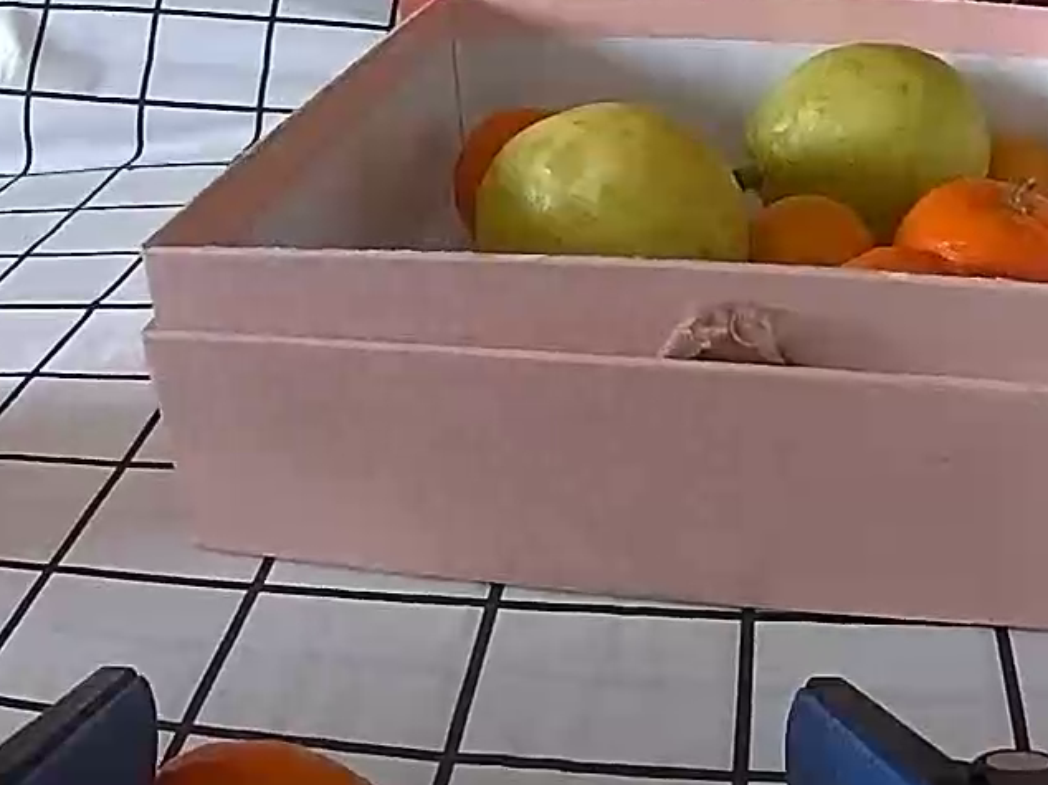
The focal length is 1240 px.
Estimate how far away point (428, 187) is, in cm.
35.2
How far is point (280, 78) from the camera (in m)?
0.47
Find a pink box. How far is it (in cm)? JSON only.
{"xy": [385, 397], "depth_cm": 21.4}
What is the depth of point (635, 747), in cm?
19.5
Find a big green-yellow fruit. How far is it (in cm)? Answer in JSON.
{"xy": [605, 180], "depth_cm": 26.8}
